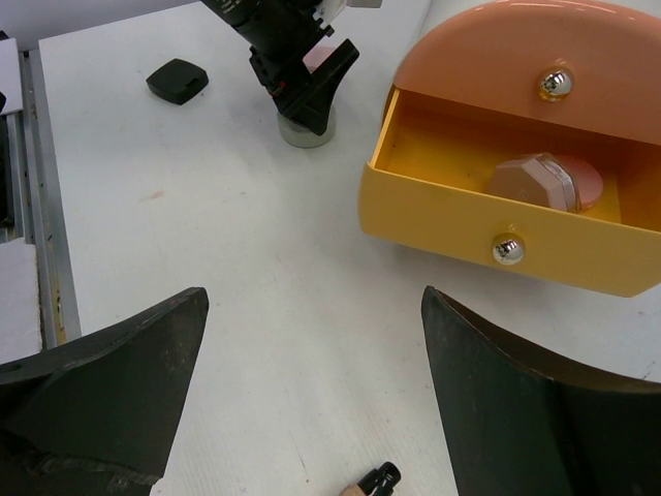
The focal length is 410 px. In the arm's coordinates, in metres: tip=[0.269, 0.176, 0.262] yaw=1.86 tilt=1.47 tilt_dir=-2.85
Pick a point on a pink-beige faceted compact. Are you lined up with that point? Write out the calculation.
Pink-beige faceted compact: at (547, 181)
Spot straight below the gripper: (319, 426)
Gap right in the image ≈ 0.161 m
Gap up in the image ≈ 0.133 m
Image right, in the arm's axes = (cos(yaw), sin(yaw)) = (cos(1.86), sin(1.86)) = (-0.285, 0.958)
Image up, in the arm's axes = (-sin(yaw), cos(yaw)) = (-0.958, -0.285)
Move = gap right · image right + gap up · image up = 0.161 · (-0.285, 0.958) + 0.133 · (-0.958, -0.285) = (-0.173, 0.116) m
New position = tip + move = (0.269, 0.176) + (-0.173, 0.116) = (0.096, 0.292) m
Distance to move = √((-0.173)² + 0.116²) = 0.208 m
Lined up (within 0.02 m)? 0.208 ≥ 0.02, so no
